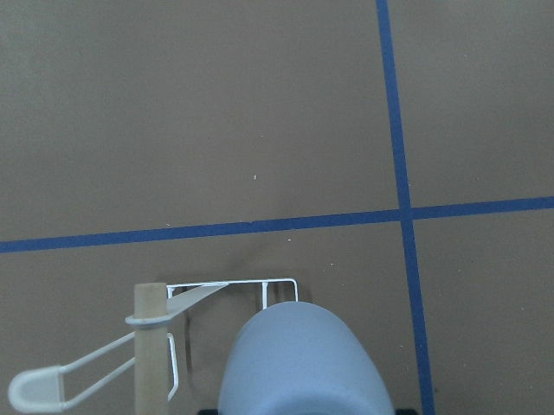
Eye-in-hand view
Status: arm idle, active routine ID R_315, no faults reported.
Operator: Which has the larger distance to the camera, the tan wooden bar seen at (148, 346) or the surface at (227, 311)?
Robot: the surface at (227, 311)
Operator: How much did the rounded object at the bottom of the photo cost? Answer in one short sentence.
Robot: The photo can't show what it cost.
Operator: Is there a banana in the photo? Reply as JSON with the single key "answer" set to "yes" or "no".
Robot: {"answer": "no"}
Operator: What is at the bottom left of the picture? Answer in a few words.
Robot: a white rack-like frame with a beige post
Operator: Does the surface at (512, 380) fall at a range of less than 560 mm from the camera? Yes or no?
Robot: yes
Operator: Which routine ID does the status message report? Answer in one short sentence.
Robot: The active routine ID is R_315.
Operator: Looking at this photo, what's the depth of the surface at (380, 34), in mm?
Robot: about 355 mm
